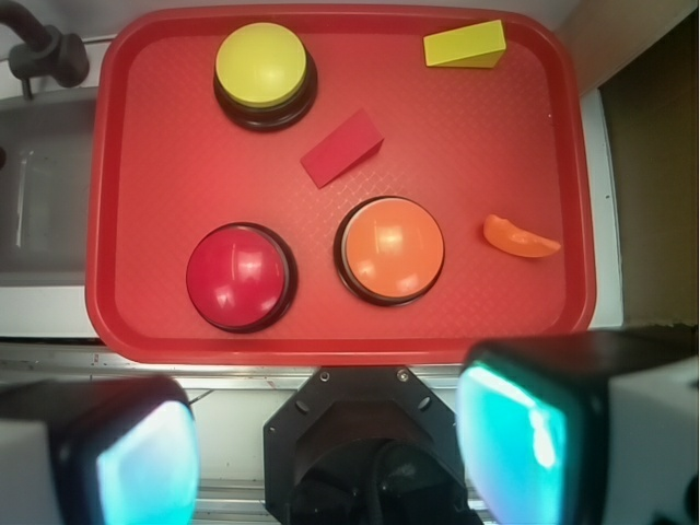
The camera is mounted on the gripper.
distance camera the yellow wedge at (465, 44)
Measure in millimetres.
295 mm
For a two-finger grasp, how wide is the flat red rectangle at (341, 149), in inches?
1.3 in
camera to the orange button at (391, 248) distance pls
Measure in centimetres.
26.2 cm
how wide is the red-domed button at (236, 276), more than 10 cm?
No
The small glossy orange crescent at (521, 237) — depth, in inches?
10.9 in
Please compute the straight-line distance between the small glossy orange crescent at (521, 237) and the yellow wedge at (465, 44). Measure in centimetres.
17.1 cm
